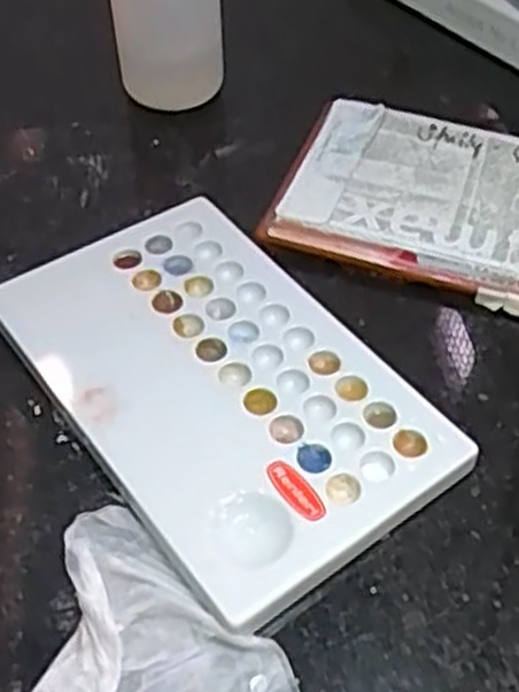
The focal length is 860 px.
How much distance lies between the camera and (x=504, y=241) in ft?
1.043

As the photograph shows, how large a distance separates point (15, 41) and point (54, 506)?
26.9 centimetres

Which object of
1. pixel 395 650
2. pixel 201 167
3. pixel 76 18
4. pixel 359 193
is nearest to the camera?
pixel 395 650

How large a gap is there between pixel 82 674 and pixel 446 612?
10.0cm

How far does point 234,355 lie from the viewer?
288 mm

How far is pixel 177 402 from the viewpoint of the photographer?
10.95 inches

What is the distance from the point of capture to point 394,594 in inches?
9.58

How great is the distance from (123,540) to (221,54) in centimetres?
22.7

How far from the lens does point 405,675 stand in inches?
8.99

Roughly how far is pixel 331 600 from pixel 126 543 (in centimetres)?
6.1

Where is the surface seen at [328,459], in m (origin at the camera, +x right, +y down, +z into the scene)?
(0.021, 0.034, 0.261)

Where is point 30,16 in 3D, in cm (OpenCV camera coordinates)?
(-11.7, -16.9, 44.5)

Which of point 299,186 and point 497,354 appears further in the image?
point 299,186

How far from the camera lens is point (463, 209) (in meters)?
0.329

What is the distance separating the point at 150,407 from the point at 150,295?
4.8cm

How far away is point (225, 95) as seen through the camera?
40.3 cm

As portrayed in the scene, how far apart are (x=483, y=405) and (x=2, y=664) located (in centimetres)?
16.7

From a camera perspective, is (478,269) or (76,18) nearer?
(478,269)

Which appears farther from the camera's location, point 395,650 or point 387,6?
point 387,6

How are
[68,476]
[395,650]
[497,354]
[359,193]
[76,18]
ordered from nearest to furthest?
[395,650]
[68,476]
[497,354]
[359,193]
[76,18]

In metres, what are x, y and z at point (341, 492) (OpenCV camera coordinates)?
(0.024, 0.043, 0.255)

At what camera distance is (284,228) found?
1.083 feet

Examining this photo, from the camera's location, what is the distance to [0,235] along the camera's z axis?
13.56 inches
